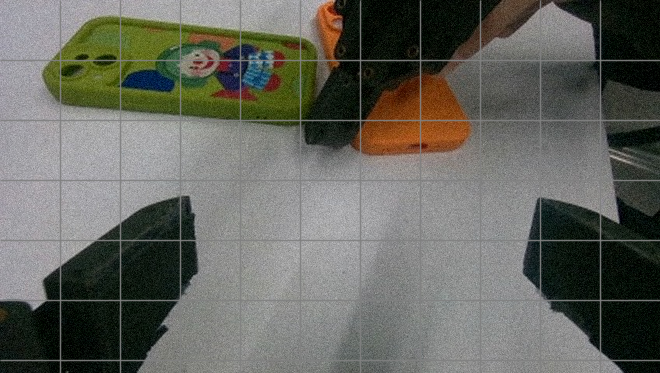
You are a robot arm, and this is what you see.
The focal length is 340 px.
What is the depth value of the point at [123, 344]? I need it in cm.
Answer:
6.2 cm
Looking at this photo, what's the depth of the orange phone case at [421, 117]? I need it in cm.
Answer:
19.9 cm
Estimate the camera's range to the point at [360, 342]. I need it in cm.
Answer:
13.2 cm
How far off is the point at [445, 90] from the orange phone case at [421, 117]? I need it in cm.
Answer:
3.5 cm
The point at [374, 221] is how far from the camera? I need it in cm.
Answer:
16.6 cm
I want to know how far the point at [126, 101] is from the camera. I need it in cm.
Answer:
18.6 cm
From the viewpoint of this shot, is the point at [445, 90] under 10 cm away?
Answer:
no
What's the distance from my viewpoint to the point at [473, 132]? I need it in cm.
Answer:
21.3 cm
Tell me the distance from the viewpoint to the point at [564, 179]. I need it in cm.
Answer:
19.9 cm
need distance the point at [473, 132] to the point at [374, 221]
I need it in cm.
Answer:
9.8 cm
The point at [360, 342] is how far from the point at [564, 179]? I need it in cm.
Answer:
15.8 cm
